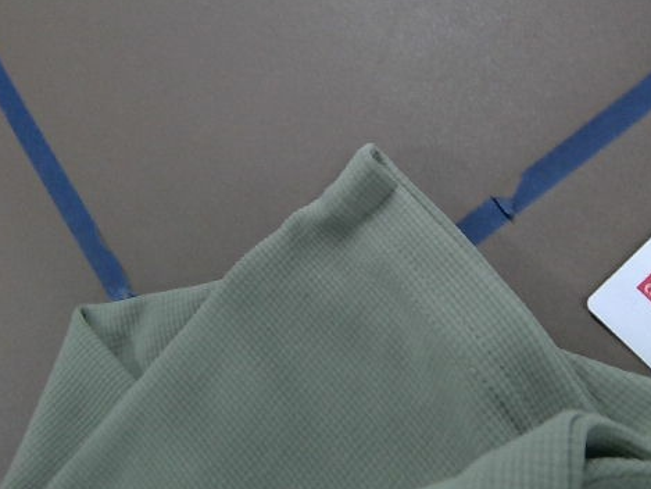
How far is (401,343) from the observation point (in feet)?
0.666

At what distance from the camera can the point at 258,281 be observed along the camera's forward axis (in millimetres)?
220

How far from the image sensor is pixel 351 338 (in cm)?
21.0

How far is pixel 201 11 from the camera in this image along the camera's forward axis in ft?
0.863

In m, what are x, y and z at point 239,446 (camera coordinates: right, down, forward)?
(-0.028, 0.066, 0.212)

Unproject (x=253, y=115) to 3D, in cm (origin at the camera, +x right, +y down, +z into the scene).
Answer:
(-2.7, -4.9, 24.5)

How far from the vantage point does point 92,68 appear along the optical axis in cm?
27.3

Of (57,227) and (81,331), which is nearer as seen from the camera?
(81,331)

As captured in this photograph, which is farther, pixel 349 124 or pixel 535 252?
pixel 349 124

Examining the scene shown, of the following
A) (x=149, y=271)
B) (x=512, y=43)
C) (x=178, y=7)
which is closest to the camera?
(x=512, y=43)

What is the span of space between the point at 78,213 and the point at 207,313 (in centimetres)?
7.5

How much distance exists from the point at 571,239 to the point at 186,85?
0.516ft

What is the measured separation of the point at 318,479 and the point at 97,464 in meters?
0.075

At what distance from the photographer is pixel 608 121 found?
20.4 centimetres

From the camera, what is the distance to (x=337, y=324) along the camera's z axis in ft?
0.694

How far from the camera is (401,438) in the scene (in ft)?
0.657

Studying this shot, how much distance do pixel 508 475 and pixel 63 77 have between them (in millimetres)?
235

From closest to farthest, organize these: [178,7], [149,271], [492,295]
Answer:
[492,295] < [149,271] < [178,7]

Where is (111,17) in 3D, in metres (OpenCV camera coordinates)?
(-0.090, -0.096, 0.276)

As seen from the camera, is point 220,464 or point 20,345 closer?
point 220,464

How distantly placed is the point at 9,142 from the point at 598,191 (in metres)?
0.234

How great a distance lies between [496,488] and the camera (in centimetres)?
15.1

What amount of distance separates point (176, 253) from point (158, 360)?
40 mm
